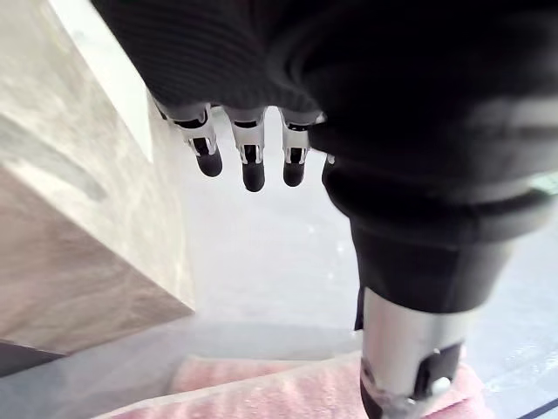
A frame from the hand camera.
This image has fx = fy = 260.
1. What's the range from the camera to the point at (436, 391)? A rough figure will do. Spell it out.
Seventy-three millimetres.
2. So how far away from us is the point at (191, 17) in this picture? A rough figure will do. Spell it out.
Fifty-four millimetres.
3. Which has the larger distance to the camera, the point at (254, 85) or the point at (23, 188)?
The point at (23, 188).
4. Can you see whether the point at (372, 167) or the point at (23, 184) is farther from the camera?
The point at (23, 184).
5. depth from camera for the point at (180, 51)
A rough figure will do. Spell it out.
Sixty-five millimetres.
6. Work out how far the point at (191, 17) is from the point at (436, 391). A rough figure will do. Spell it out.
One hundred ten millimetres.
